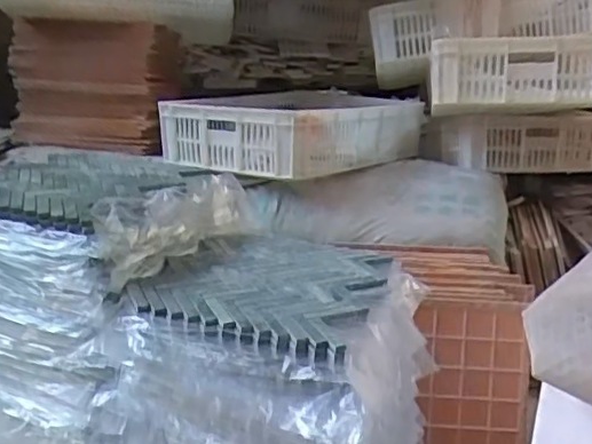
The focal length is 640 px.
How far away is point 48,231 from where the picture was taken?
2.179 feet

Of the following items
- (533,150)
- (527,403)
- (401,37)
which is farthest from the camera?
(533,150)

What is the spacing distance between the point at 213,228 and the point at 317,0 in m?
0.71

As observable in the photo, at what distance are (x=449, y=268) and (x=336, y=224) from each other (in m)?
0.22

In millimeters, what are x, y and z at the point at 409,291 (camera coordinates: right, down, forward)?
(137, 83, 773)

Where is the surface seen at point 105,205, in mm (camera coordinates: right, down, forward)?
(-200, -18, 687)

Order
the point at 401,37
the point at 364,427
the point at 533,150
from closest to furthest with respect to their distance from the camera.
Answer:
1. the point at 364,427
2. the point at 401,37
3. the point at 533,150

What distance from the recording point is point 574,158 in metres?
1.58

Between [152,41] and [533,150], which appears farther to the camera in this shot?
[533,150]

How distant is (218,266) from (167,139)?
581 millimetres

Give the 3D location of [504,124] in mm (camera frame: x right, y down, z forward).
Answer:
(478, -225, 1463)

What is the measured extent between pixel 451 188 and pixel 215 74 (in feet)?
1.89

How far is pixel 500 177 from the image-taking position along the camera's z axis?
1.45m

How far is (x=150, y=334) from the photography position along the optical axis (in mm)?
638

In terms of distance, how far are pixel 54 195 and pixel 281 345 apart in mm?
311

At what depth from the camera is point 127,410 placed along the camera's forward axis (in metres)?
0.68

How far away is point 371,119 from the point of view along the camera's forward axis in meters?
1.33

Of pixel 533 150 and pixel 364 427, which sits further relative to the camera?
pixel 533 150

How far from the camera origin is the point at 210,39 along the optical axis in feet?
4.61

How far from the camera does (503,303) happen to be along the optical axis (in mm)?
998

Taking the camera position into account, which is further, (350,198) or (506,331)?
(350,198)

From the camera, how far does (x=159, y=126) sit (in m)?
1.28

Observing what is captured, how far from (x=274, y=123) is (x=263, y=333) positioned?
0.59 m
